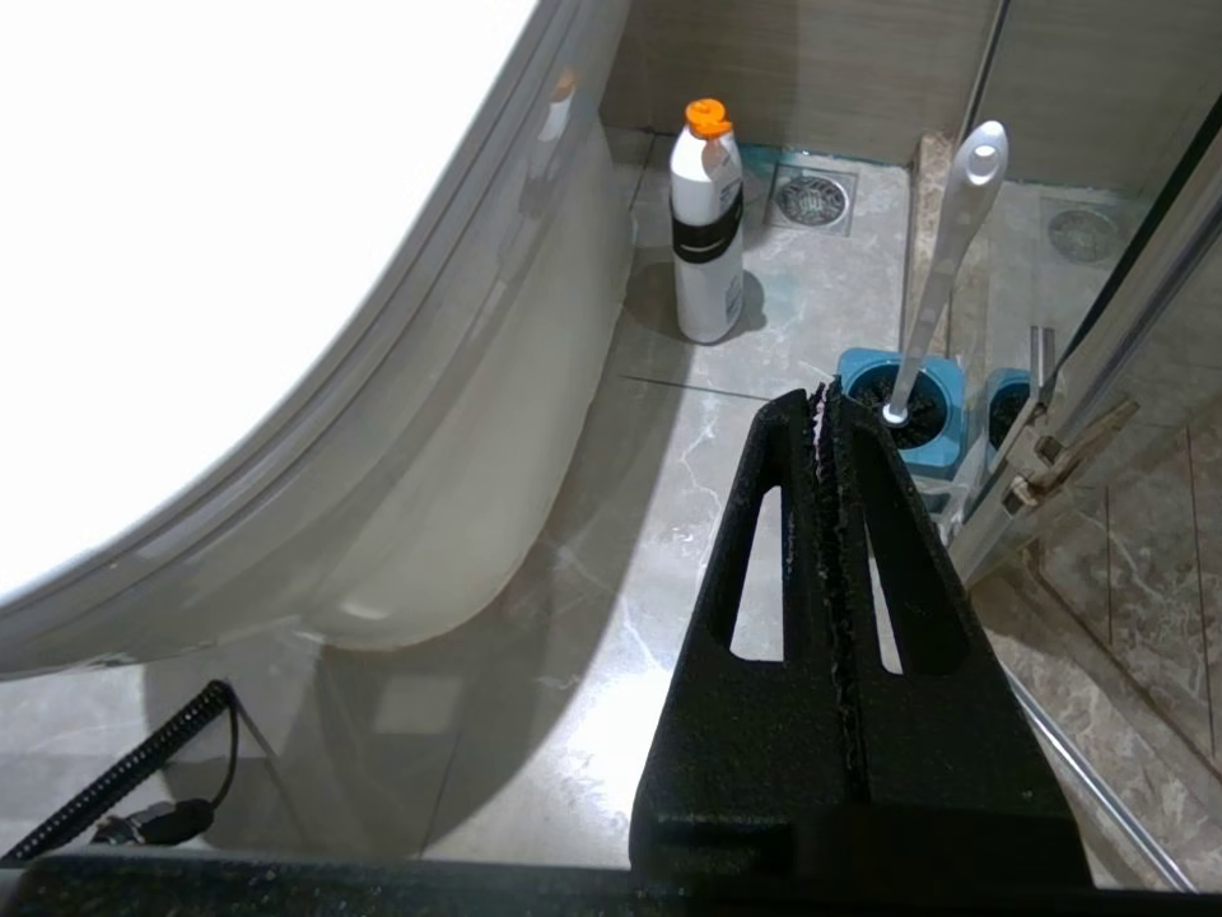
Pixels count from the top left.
Camera-to-cleaner near (x=709, y=205) range?
Answer:
It's 66.6 centimeters away.
The cleaner near (x=709, y=205) less wide than 3 centimeters?
Answer:
no
